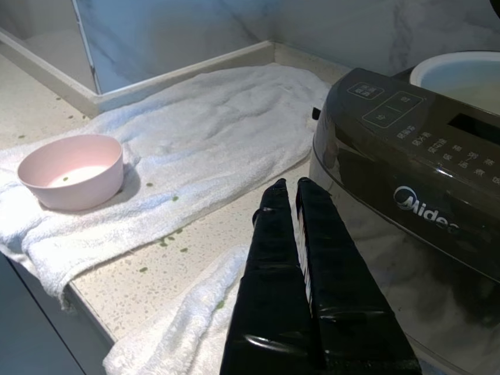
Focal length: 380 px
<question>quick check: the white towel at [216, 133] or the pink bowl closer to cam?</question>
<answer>The pink bowl.</answer>
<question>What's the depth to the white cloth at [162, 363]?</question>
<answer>About 11.8 inches.</answer>
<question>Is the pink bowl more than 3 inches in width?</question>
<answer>Yes.</answer>
